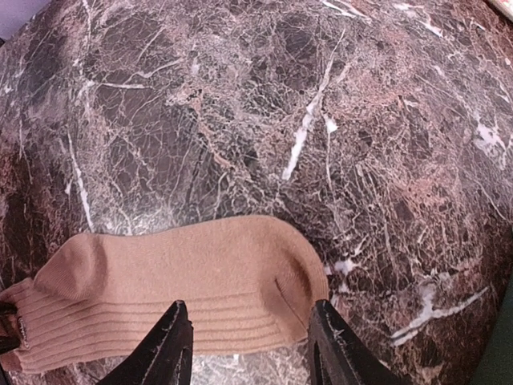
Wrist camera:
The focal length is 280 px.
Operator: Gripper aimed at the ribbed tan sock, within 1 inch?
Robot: Yes.
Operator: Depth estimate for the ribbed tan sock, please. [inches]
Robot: 5.6 inches.
